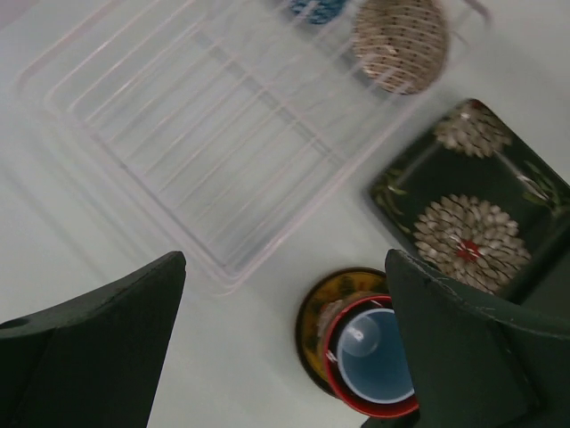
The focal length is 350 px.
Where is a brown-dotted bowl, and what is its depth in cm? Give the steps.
Pixel: (399, 43)
Edge pixels: (353, 47), (448, 47)
Span in pixels = 448 - 353 = 95 px
Real span ≈ 11.4 cm
Depth = focal length · real span / span in pixels = 350 · 11.4 / 95 = 42.0 cm
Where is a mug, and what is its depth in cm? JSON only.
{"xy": [334, 357], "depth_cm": 29.5}
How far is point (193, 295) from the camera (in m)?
0.413
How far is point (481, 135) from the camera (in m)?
0.433
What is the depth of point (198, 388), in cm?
39.5
